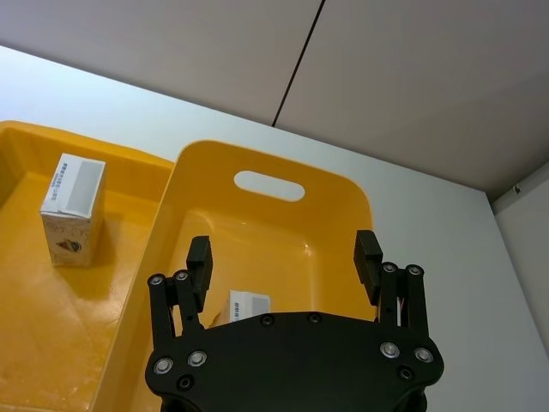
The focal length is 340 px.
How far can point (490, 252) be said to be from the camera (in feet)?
1.857

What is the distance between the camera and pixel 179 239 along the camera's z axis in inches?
15.09

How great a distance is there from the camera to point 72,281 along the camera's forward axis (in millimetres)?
322

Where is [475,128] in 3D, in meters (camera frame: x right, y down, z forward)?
(0.322, -0.124, 0.539)

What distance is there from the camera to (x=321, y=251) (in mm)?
431

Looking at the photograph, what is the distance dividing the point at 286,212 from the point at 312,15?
0.241 meters

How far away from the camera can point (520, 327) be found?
49.8 cm

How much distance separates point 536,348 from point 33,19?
32.44 inches

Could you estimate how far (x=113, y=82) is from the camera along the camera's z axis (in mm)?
477

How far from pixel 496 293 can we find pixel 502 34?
1.213 feet

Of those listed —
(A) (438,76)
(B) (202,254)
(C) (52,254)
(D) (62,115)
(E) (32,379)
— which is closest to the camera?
(B) (202,254)

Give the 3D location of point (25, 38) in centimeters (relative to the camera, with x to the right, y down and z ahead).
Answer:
(-33.6, -22.3, 44.7)

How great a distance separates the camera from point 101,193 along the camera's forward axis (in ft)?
0.978

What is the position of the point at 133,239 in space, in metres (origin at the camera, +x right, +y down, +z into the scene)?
(-0.155, 0.037, 0.366)

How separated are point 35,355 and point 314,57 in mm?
445

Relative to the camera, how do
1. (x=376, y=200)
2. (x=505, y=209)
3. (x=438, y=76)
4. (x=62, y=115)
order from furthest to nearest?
(x=505, y=209)
(x=376, y=200)
(x=438, y=76)
(x=62, y=115)

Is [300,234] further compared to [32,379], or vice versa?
[300,234]

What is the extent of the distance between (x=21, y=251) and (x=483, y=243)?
65.2 cm

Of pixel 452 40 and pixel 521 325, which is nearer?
pixel 452 40

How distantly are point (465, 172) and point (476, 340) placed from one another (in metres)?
0.305

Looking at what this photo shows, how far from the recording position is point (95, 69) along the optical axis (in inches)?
18.86

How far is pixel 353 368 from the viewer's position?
0.106m

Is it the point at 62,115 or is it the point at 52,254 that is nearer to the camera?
the point at 52,254
